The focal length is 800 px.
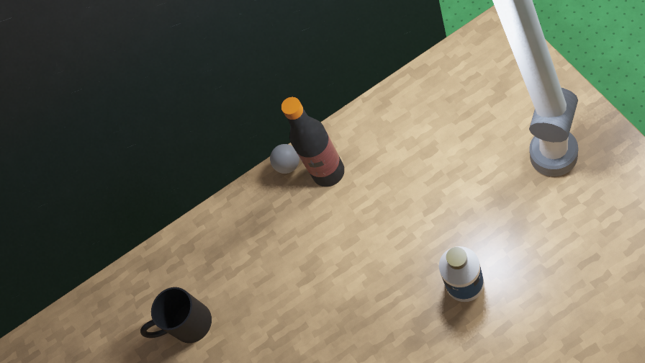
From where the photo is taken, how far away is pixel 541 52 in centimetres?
104.5

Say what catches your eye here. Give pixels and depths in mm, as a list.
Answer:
- ball (284, 158): 1391 mm
- mug (175, 313): 1363 mm
- bottle (312, 145): 1275 mm

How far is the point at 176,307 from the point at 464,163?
0.548 meters

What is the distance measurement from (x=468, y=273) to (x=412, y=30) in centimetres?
89.1

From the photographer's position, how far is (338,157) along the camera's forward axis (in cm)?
137.0

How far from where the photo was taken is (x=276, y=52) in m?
1.711

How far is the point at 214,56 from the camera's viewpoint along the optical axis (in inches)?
63.75

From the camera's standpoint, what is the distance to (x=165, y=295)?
1.310m

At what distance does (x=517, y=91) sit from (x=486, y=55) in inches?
3.70

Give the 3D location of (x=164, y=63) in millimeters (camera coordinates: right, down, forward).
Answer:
(-309, -232, 1560)

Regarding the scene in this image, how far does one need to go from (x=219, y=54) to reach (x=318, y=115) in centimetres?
40.9

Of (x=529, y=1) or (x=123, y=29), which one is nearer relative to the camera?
(x=529, y=1)

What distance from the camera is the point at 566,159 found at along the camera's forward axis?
1272 mm

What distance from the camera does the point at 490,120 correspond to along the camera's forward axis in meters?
1.375

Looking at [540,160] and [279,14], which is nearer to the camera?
[540,160]

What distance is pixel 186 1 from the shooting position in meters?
1.474

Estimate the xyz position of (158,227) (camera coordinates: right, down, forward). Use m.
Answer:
(-0.403, 0.112, 1.962)

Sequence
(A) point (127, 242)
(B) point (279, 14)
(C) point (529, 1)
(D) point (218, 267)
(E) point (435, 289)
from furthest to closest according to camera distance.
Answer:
(A) point (127, 242)
(B) point (279, 14)
(D) point (218, 267)
(E) point (435, 289)
(C) point (529, 1)
